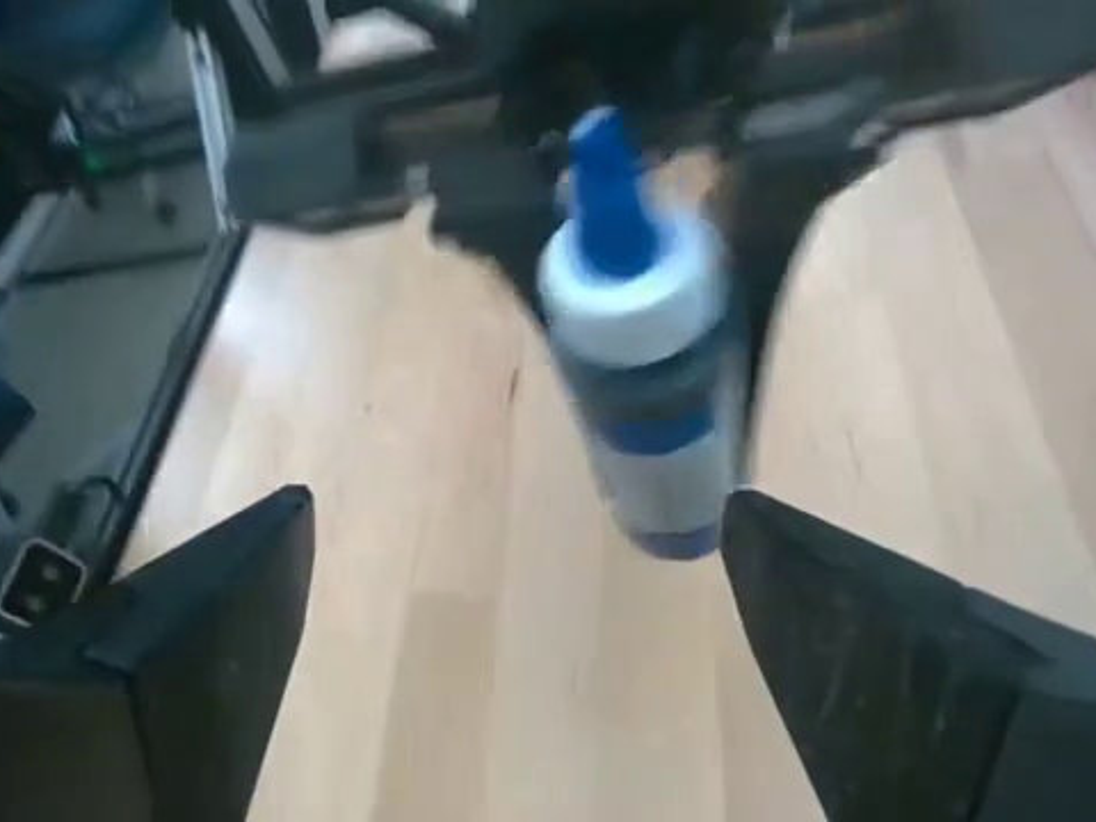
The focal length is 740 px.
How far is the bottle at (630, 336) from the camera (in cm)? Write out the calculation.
Actual size ≈ 3.2 cm
Endpoints: (553, 353), (730, 315)
Size in the image = √((730 − 553)² + (353 − 315)²) = 181 px
Distance = focal length × actual size ÷ size in the image = 740 × 3.2 ÷ 181 = 13.1 cm
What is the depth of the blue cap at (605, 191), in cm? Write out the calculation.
Actual size ≈ 2.6 cm
Endpoints: (585, 114), (629, 277)
Size in the image = √((629 − 585)² + (277 − 114)²) = 169 px
Distance = focal length × actual size ÷ size in the image = 740 × 2.6 ÷ 169 = 11.4 cm
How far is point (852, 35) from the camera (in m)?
0.153
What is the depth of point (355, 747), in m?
0.331
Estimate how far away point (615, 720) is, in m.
0.303
